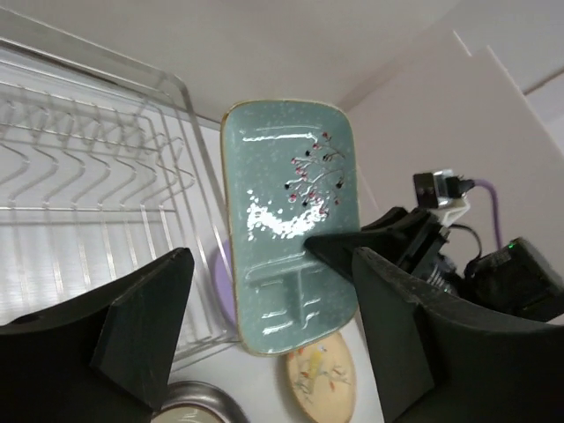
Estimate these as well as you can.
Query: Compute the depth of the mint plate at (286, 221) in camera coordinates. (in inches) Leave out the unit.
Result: 12.0
